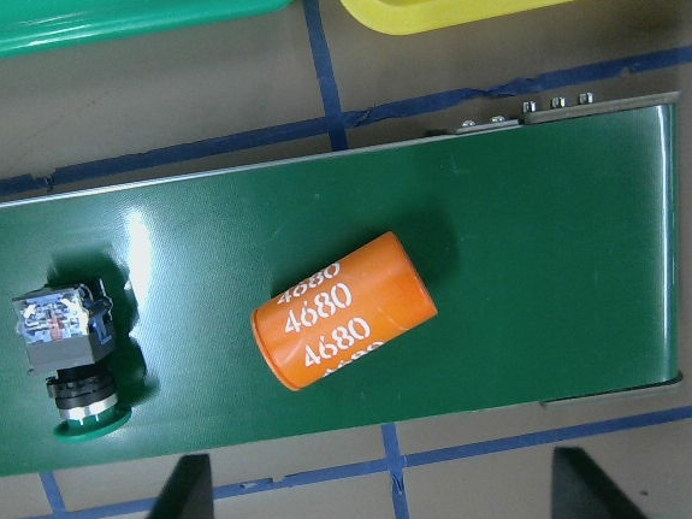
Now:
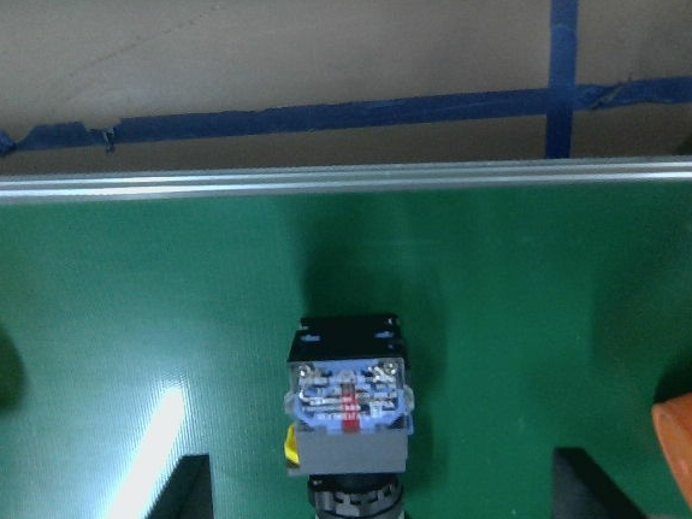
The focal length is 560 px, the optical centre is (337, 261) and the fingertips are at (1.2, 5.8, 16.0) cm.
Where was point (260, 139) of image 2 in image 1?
[148, 170]
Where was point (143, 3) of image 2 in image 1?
[62, 94]
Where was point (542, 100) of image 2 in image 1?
[323, 124]
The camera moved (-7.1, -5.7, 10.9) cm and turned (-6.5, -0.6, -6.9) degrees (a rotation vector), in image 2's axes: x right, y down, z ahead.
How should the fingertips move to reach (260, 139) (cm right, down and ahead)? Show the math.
Same point in image 1: (148, 170)
Lens distortion: small
Without the rotation = (148, 170) rotated by (6.5, 0.6, 6.9) degrees = (166, 81)
Disparity in x = 166 - 260 = -94 px
Pixels from centre = 166 - 337 = -171 px
Depth = (focal length * move right - pixels from centre * move ahead) / disparity = (560 * (-7.1) - (-171) * 10.9) / (-94) = (-3976 - (-1863.9)) / (-94) = -2112.1 / (-94) = 22.5 cm
Right of the camera = (x - centre x) * depth / focal length = (260 - 337) * 22.5 / 560 = -3.1 cm
Down from the camera = (y - centre y) * depth / focal length = (139 - 261) * 22.5 / 560 = -4.9 cm
From the fingertips = (right, down, depth) - fingertips = (-3.1, -4.9, 22.5) - (1.2, 5.8, 16.0) = (-4.3, -10.7, 6.5) cm
Is that point where the fingertips would close? no
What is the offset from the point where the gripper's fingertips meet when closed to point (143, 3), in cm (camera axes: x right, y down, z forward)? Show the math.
Same point in image 1: (62, 94)
Lens distortion: small
Without the rotation = (62, 94) rotated by (6.5, 0.6, 6.9) degrees = (84, -10)
Disparity in x = 84 - 143 = -59 px
Pixels from centre = 84 - 337 = -253 px
Depth = (focal length * move right - pixels from centre * move ahead) / disparity = (560 * (-7.1) - (-253) * 10.9) / (-59) = (-3976 - (-2757.7)) / (-59) = -1218.3 / (-59) = 20.6 cm
Right of the camera = (x - centre x) * depth / focal length = (143 - 337) * 20.6 / 560 = -7.1 cm
Down from the camera = (y - centre y) * depth / focal length = (3 - 261) * 20.6 / 560 = -9.5 cm
From the fingertips = (right, down, depth) - fingertips = (-7.1, -9.5, 20.6) - (1.2, 5.8, 16.0) = (-8.3, -15.3, 4.6) cm
Is that point where the fingertips would close? no
